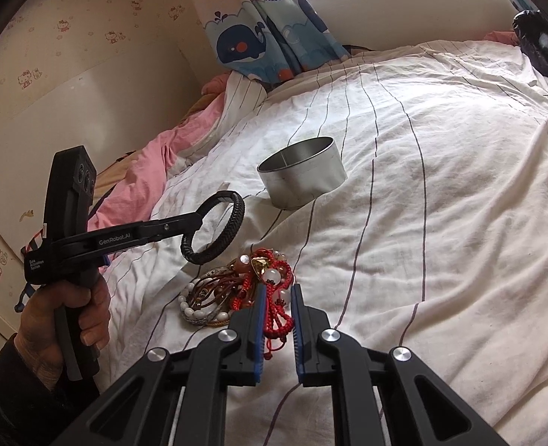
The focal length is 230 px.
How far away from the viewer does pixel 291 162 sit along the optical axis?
30.3 centimetres

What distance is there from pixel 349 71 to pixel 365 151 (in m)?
0.60

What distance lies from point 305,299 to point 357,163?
0.18 m

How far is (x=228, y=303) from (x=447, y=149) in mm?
262

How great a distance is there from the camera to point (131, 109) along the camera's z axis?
82.4 centimetres

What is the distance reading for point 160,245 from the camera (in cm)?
34.6

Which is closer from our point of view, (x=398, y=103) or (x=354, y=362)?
(x=354, y=362)

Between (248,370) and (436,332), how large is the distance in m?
0.10

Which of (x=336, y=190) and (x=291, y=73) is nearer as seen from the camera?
(x=336, y=190)

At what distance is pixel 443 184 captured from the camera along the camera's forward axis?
0.532 ft

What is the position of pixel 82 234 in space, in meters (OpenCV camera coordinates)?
(-0.135, 0.006, 0.120)

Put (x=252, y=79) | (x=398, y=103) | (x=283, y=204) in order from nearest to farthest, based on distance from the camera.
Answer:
(x=283, y=204), (x=398, y=103), (x=252, y=79)

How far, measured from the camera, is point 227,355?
0.229 ft

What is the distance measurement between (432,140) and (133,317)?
0.40 meters

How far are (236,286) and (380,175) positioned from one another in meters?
0.17

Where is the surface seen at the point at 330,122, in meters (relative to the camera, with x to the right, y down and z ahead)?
(0.108, -0.196, 0.408)

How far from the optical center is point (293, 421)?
8.3 centimetres

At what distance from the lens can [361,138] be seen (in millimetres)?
300

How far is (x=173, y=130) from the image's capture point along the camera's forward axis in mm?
677

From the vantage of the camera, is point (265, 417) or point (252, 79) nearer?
point (265, 417)

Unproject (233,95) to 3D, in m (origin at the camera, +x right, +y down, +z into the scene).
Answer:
(-0.150, -0.475, 0.752)

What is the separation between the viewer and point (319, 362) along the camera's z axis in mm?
66

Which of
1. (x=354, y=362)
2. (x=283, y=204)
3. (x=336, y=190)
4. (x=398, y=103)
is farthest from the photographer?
(x=398, y=103)
